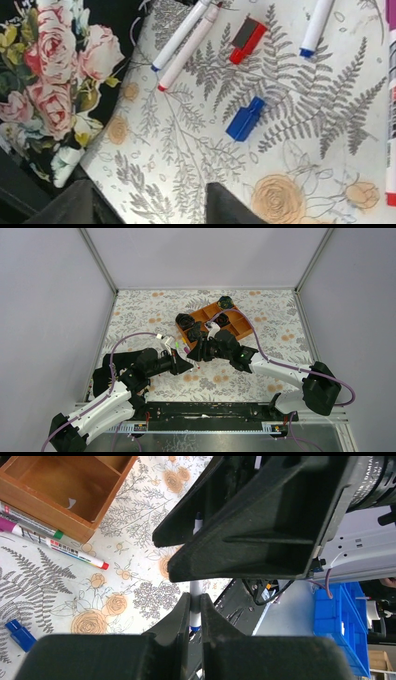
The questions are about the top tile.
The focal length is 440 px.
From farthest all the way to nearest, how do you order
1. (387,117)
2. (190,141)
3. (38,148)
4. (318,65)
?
(38,148) > (190,141) > (318,65) > (387,117)

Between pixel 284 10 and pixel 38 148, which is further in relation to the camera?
pixel 38 148

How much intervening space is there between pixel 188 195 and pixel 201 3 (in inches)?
6.06

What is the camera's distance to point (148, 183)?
379 millimetres

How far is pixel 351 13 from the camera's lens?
28.9cm

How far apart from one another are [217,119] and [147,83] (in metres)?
0.09

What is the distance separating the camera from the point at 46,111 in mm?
421

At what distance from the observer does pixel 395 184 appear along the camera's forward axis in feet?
0.83

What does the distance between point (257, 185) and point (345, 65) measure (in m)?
0.10

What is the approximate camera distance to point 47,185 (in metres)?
0.42

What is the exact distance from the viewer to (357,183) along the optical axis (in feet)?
0.90

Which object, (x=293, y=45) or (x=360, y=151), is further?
(x=293, y=45)

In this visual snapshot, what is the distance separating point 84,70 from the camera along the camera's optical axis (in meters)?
0.39

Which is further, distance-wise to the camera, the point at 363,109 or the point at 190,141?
the point at 190,141

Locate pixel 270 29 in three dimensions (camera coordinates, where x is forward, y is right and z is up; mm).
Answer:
(323, 51, 58)

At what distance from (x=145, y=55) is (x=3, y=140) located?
0.622ft

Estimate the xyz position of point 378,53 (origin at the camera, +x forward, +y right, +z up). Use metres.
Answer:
(0.276, 0.107, 0.035)

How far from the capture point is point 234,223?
0.334ft

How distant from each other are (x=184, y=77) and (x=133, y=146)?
8.3cm

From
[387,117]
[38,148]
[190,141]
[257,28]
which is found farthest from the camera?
[38,148]

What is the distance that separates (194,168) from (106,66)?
0.399ft

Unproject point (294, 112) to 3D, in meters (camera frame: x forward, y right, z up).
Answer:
(0.304, 0.064, 0.000)

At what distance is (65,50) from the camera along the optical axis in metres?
0.42
